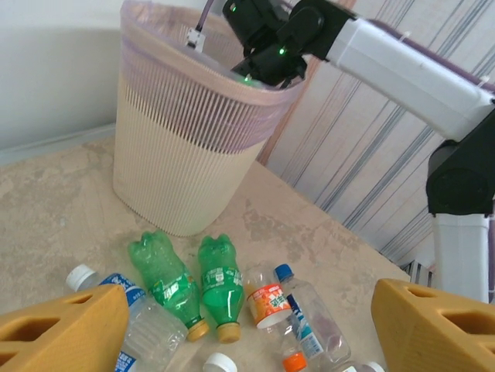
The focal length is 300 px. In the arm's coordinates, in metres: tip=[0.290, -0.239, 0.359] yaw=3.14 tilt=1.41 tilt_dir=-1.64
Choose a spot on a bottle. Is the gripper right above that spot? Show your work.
Bottle: pixel (220, 274)
Spot straight below the gripper: below the picture
Offset right in the picture ~ 0.065 m
Offset up in the picture ~ 0.218 m
Picture right, in the arm's axes = (cos(yaw), sin(yaw)) = (cos(3.14), sin(3.14)) = (-1.000, 0.002)
Picture up, in the arm's axes = (-sin(yaw), cos(yaw)) = (-0.002, -1.000)
Move = offset right * picture right + offset up * picture up = 0.065 * (-1.000, 0.002) + 0.218 * (-0.002, -1.000) = (-0.065, -0.218) m
New position = tip + move = (0.290, -0.239) + (-0.065, -0.218) = (0.225, -0.457) m
Length of the move = sqrt((-0.065)**2 + (-0.218)**2) = 0.227 m
Lined up (within 0.02 m)? 0.227 >= 0.02, so no
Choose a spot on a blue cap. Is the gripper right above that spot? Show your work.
Blue cap: pixel (284, 273)
Spot straight below the gripper: below the picture
Offset right in the picture ~ 0.181 m
Offset up in the picture ~ 0.267 m
Picture right, in the arm's axes = (cos(yaw), sin(yaw)) = (cos(3.14), sin(3.14)) = (-1.000, 0.002)
Picture up, in the arm's axes = (-sin(yaw), cos(yaw)) = (-0.002, -1.000)
Move = offset right * picture right + offset up * picture up = 0.181 * (-1.000, 0.002) + 0.267 * (-0.002, -1.000) = (-0.182, -0.267) m
New position = tip + move = (0.290, -0.239) + (-0.182, -0.267) = (0.108, -0.506) m
Length of the move = sqrt((-0.182)**2 + (-0.267)**2) = 0.323 m
Lined up (within 0.02 m)? 0.323 >= 0.02, so no
